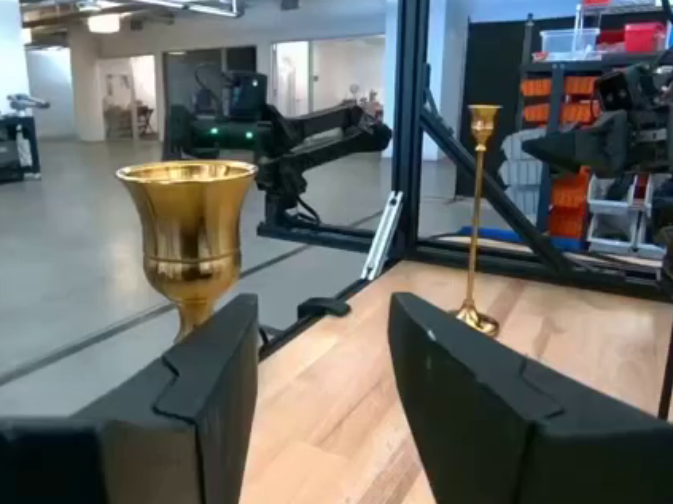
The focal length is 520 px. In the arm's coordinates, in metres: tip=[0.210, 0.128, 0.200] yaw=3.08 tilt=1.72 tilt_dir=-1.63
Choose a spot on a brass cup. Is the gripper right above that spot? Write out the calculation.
Brass cup: at (186, 193)
Going straight down, the gripper lands: below the image
Offset right in the image ~ -0.030 m
Offset up in the image ~ 0.010 m
Image right, in the arm's axes = (cos(yaw), sin(yaw)) = (cos(3.08), sin(3.08)) = (-0.998, 0.062)
Image up, in the arm's axes = (-sin(yaw), cos(yaw)) = (-0.062, -0.998)
Move = offset right * image right + offset up * image up = -0.030 * (-0.998, 0.062) + 0.010 * (-0.062, -0.998) = (0.029, -0.012) m
Target = tip + move = (0.210, 0.128) + (0.029, -0.012) = (0.239, 0.116) m
Distance to move = sqrt(0.029**2 + (-0.012)**2) = 0.031 m
Lined up (within 0.02 m)? 0.031 >= 0.02, so no
